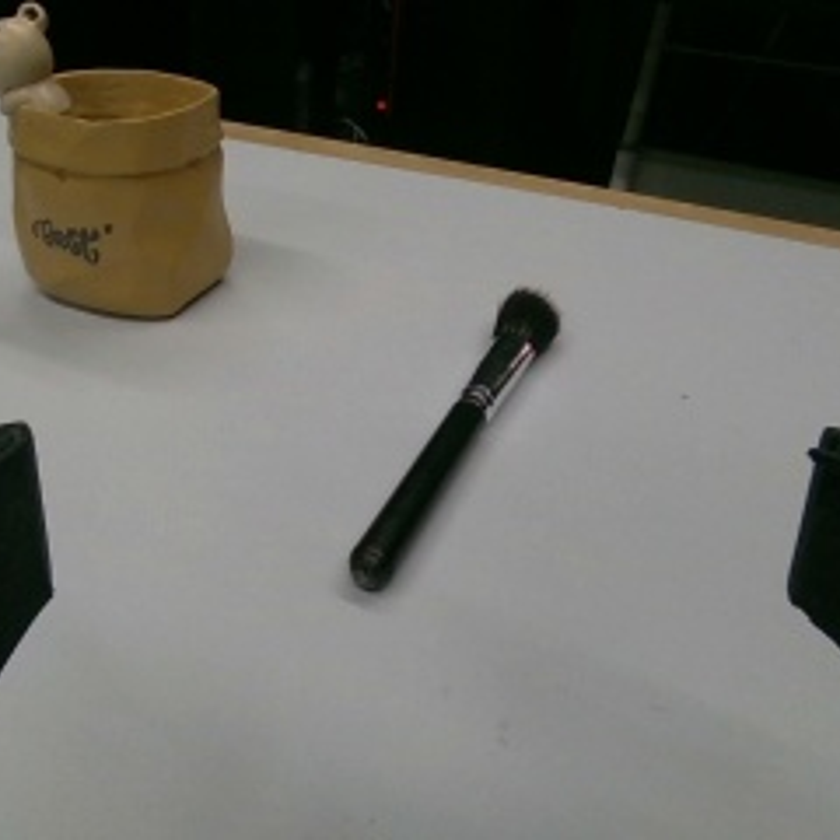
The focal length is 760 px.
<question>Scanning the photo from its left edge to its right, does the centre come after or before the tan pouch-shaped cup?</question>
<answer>After.</answer>
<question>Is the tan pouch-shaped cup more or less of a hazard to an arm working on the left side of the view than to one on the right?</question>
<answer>More.</answer>
